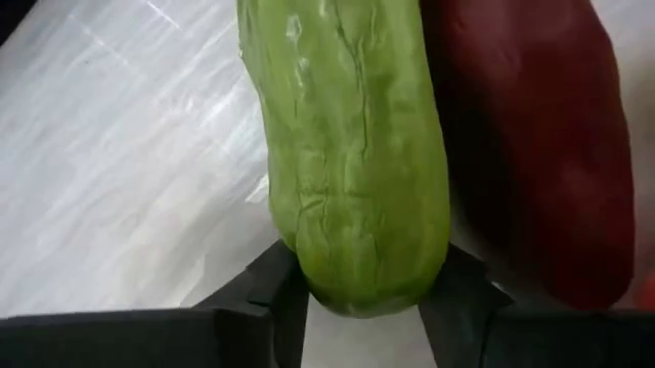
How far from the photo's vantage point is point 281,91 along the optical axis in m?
0.073

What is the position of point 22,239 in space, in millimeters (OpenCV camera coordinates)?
(-121, 21, 128)

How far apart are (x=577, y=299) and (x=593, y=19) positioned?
0.071 meters

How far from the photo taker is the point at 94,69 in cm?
12.3

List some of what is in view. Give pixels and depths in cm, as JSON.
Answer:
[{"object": "green cucumber", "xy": [348, 153], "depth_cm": 7.0}]

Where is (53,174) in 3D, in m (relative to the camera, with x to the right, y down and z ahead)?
(-0.107, -0.005, 0.126)

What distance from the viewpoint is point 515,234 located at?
91 millimetres

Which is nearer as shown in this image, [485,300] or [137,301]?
[485,300]

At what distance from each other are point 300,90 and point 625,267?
94mm

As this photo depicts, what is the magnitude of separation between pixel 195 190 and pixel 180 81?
41mm

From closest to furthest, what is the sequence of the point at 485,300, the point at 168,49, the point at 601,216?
the point at 485,300, the point at 601,216, the point at 168,49

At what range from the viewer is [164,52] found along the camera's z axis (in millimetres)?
121

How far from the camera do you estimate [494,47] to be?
80 mm

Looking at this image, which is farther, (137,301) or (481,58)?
(137,301)

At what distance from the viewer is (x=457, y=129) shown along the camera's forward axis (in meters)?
0.091

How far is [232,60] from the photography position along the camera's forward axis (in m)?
0.120

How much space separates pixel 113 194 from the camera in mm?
125

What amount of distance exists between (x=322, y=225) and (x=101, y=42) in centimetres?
11.5
